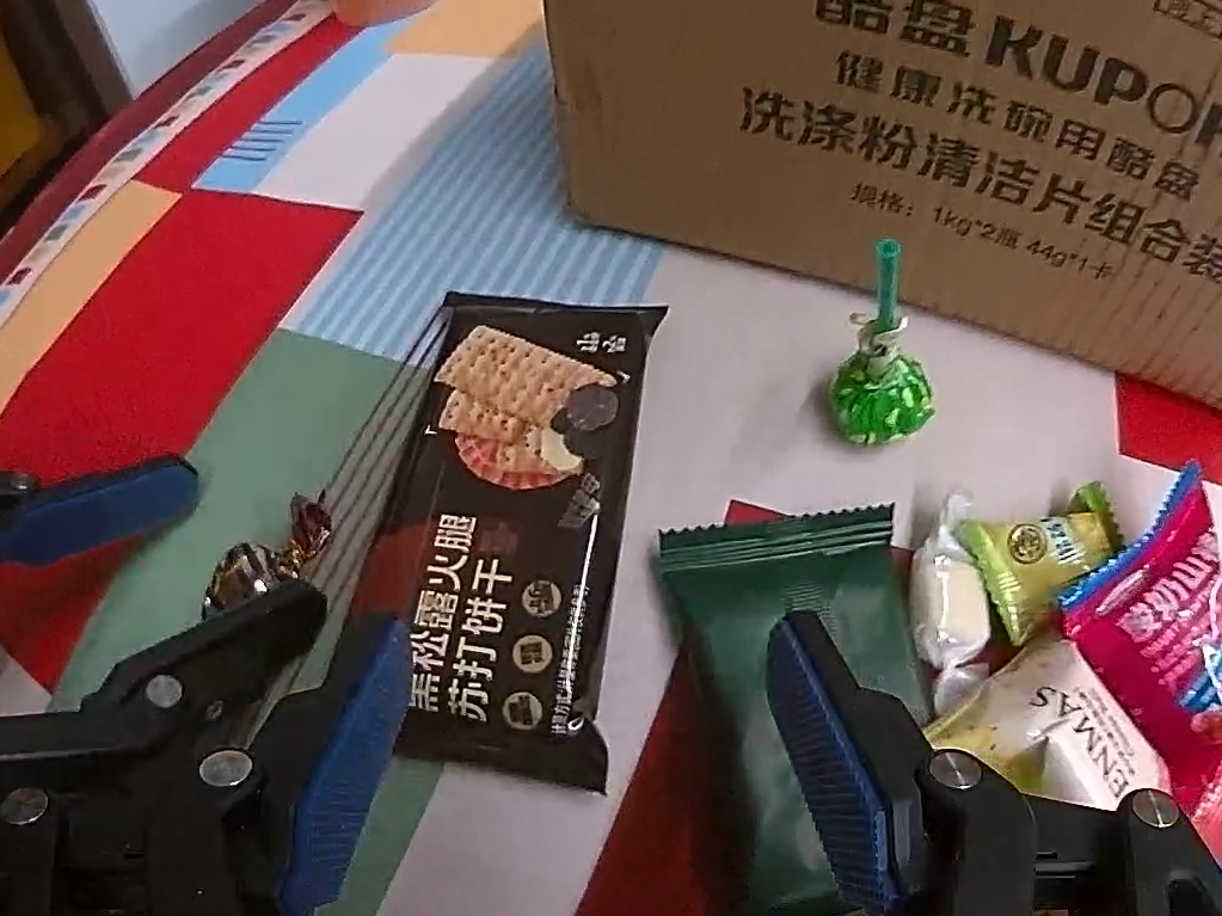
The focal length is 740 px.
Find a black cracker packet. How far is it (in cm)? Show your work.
Position in the image: (523, 535)
Edges: (381, 520), (619, 549)
Apparent size = √((619 - 381)² + (549 - 520)²) = 240 px
Physical size ≈ 5.4 cm
Depth = focal length × physical size / apparent size = 740 × 5.4 / 240 = 16.7 cm
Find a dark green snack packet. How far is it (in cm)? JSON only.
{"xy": [740, 635], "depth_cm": 14.4}
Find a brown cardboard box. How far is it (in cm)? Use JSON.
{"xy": [959, 44], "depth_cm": 12.7}
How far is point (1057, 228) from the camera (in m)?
0.151
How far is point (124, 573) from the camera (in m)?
0.174
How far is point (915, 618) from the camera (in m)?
0.144
